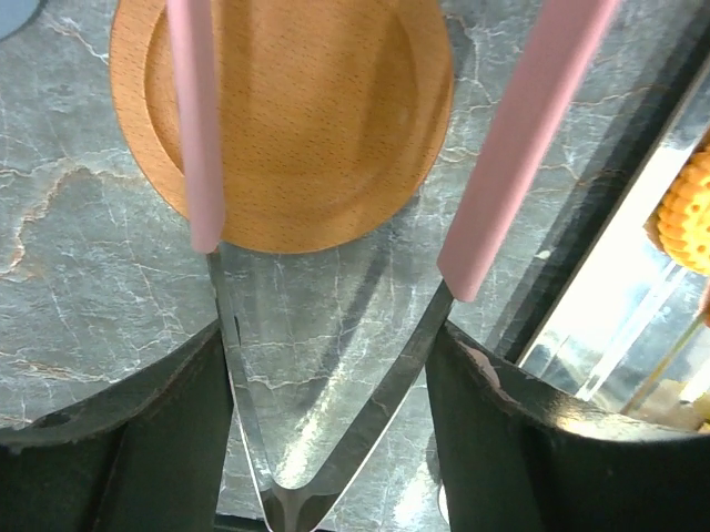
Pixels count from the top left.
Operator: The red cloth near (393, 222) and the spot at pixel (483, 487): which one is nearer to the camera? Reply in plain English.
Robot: This photo doesn't show any red cloth.
Operator: Would you say the round wooden coaster near (303, 122) sits under 6 centimeters away from the camera? Reply YES or NO.
Robot: NO
Operator: Give me the range from the camera to the spot at pixel (18, 49). Measure in cm. Reply in plain English.
Robot: The spot at pixel (18, 49) has a depth from the camera of 11.9 centimeters.
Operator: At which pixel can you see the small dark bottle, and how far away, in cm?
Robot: There isn't a small dark bottle in this view.
Operator: Distance between the spot at pixel (43, 405) and the spot at pixel (386, 123) please
Measure in cm. Reply in plain English.
Robot: The distance separating the spot at pixel (43, 405) and the spot at pixel (386, 123) is roughly 16.0 centimeters.
